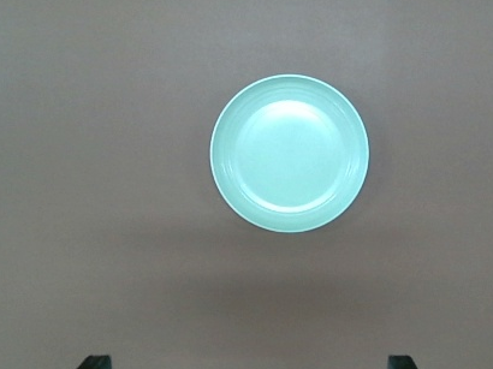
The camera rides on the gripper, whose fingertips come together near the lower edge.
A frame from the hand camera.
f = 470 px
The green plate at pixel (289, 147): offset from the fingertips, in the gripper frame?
21 mm right / 77 mm up / 442 mm forward
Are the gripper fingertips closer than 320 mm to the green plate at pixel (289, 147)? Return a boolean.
False
